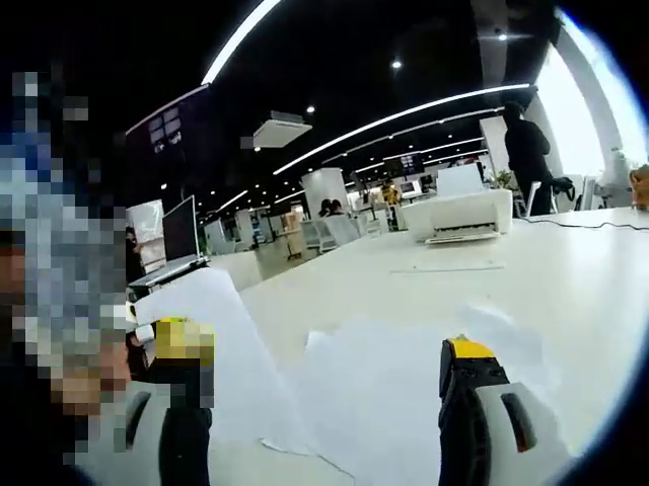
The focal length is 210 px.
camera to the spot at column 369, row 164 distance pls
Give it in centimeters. about 546.6 centimeters
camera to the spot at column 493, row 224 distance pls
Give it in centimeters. about 57.6 centimeters
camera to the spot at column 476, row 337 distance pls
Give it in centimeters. about 19.4 centimeters
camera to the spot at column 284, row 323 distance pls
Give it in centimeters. about 38.7 centimeters
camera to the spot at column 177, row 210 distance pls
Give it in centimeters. about 74.2 centimeters
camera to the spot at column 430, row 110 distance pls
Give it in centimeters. about 365.1 centimeters
